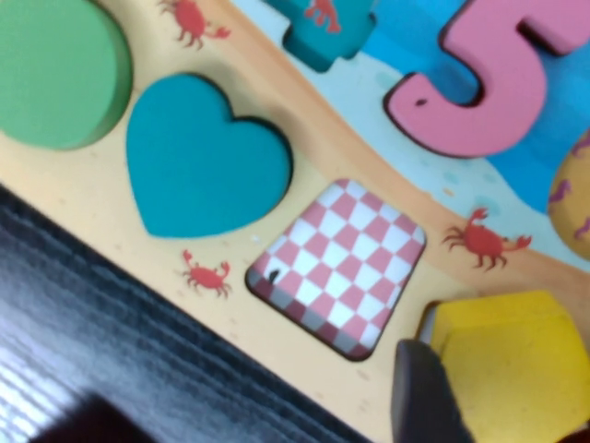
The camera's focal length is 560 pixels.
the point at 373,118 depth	117 mm
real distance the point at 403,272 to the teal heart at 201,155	51 mm
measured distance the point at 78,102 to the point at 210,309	52 mm
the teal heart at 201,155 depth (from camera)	114 mm
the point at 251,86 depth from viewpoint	117 mm
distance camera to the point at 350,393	127 mm
